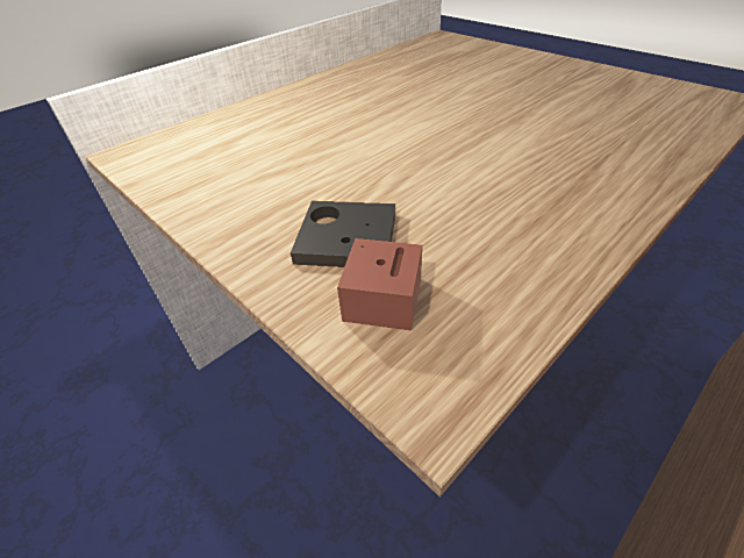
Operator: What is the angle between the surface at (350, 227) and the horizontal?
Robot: around 0 deg
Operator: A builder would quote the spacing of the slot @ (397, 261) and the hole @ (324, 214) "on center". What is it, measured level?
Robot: around 22 cm
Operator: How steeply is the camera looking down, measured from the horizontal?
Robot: around 44 deg
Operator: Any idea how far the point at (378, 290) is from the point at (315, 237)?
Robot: around 21 cm
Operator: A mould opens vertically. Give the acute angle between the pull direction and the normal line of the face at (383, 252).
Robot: around 0 deg
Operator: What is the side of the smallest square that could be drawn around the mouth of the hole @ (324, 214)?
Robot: around 5 cm
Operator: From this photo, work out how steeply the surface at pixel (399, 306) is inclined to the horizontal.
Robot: around 90 deg
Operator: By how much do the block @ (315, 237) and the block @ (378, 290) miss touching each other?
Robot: around 1 cm
